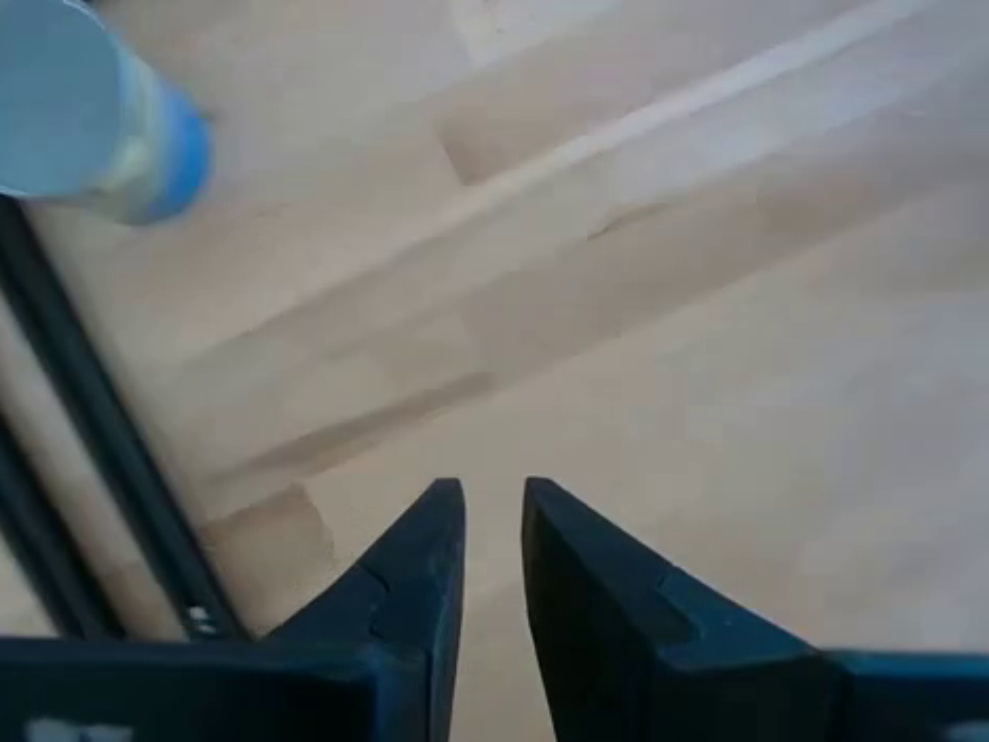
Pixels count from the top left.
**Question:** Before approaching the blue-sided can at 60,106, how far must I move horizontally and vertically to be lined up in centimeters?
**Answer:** left 13.0, up 6.6

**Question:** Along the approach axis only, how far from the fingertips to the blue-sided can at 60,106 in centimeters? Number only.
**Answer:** 14.3

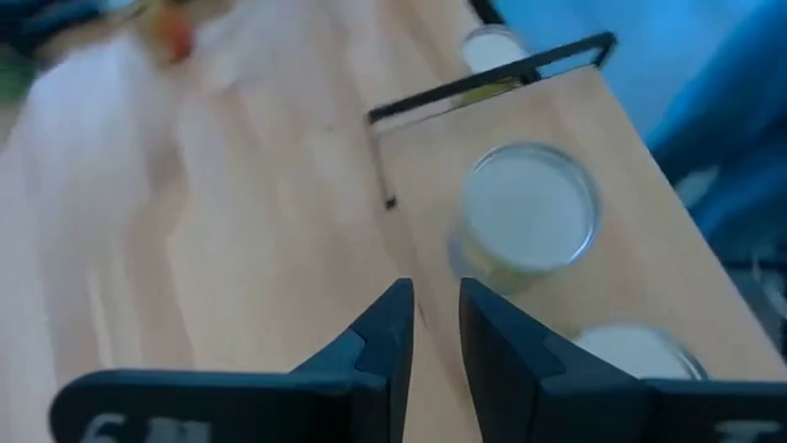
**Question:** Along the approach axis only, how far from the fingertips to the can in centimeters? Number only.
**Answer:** 9.5

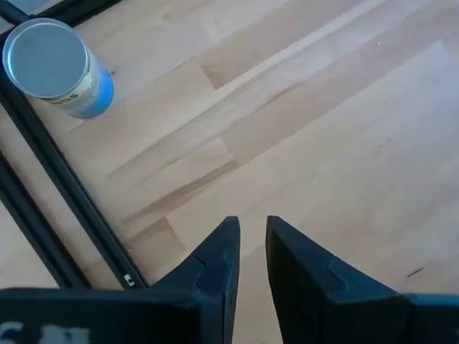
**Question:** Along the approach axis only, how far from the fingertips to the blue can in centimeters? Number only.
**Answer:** 18.1

